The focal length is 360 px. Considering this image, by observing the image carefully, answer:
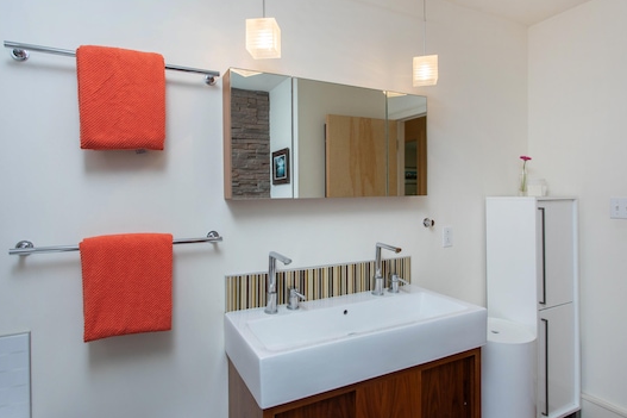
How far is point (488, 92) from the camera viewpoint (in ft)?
7.19

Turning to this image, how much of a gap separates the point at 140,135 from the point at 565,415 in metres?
2.59

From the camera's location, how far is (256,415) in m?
1.15

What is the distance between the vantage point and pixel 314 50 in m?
1.65

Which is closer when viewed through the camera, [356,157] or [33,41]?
[33,41]

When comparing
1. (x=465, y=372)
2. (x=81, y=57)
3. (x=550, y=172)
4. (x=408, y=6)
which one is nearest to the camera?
(x=81, y=57)

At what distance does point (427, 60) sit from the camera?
1.73m

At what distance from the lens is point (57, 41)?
4.01ft

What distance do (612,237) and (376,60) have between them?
1638 mm

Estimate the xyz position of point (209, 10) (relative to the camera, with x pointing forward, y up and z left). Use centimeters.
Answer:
(144, 81, 42)

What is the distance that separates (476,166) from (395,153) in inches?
26.6

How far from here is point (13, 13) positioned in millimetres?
1167

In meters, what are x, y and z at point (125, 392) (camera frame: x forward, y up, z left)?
(1.33, -0.67, 0.69)

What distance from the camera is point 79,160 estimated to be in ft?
4.14

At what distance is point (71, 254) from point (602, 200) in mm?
2612

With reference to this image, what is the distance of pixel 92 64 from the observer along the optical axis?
1.16 m

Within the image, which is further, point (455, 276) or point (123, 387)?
point (455, 276)

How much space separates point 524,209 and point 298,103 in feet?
4.51

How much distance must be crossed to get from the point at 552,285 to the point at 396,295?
3.20 ft

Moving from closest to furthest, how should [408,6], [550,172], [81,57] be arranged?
[81,57]
[408,6]
[550,172]

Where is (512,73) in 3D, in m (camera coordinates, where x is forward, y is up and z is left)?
(2.29, 0.89, -1.30)

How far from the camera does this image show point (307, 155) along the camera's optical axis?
62.3 inches
